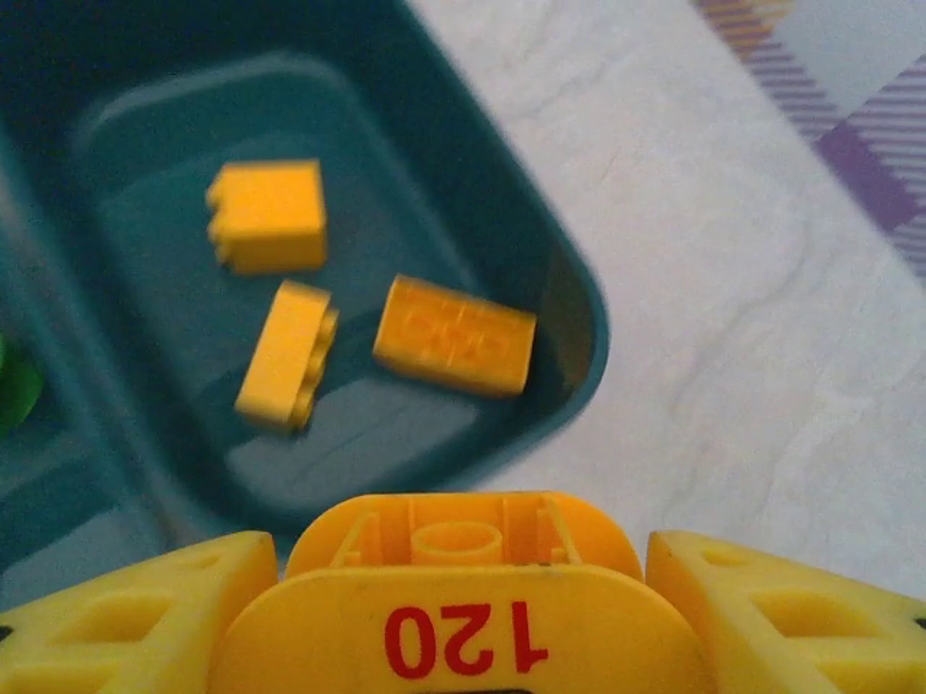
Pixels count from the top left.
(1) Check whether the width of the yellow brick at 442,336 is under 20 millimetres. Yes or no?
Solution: no
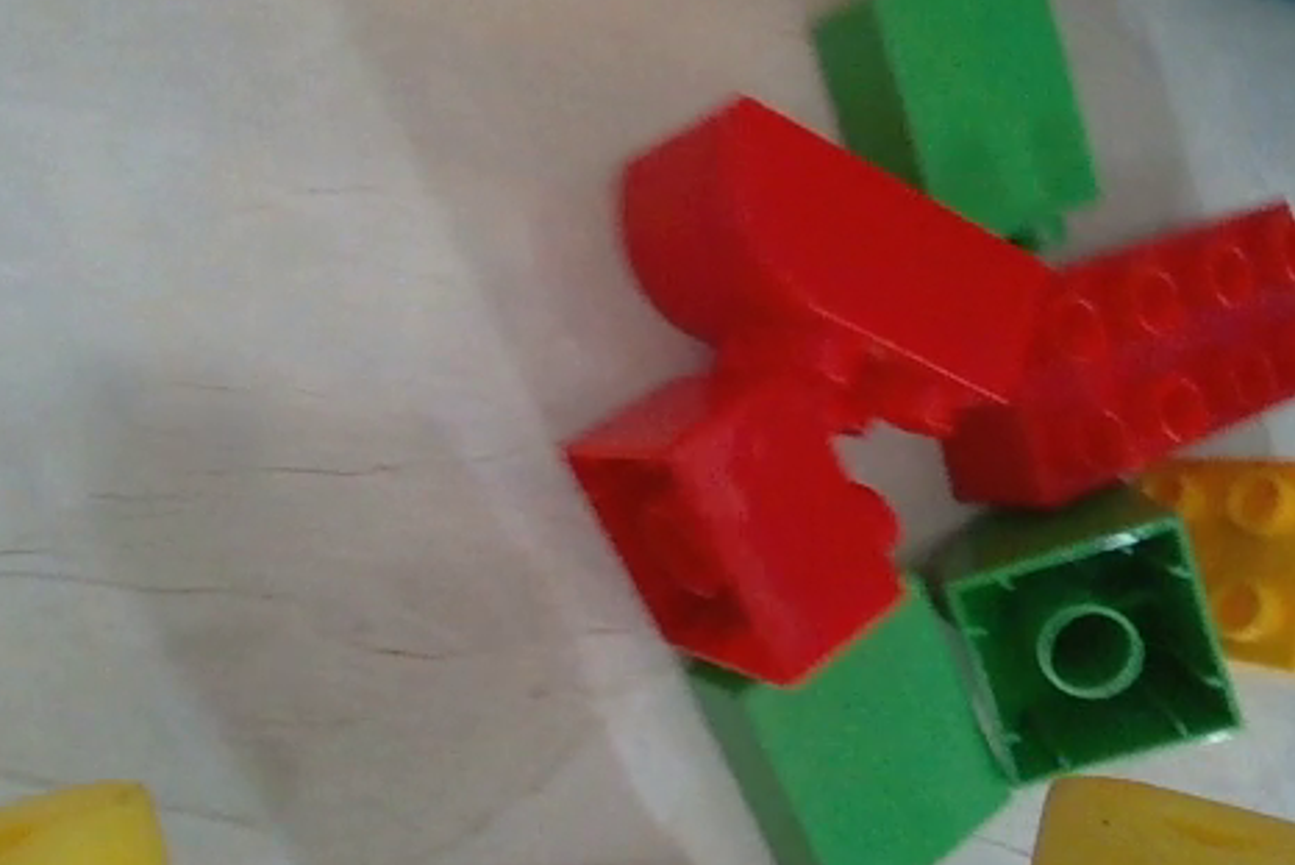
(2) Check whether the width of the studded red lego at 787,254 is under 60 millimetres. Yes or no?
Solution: yes
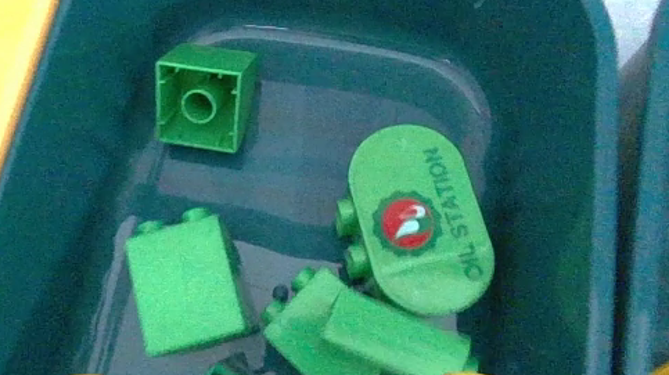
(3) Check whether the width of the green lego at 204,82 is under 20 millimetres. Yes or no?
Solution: no
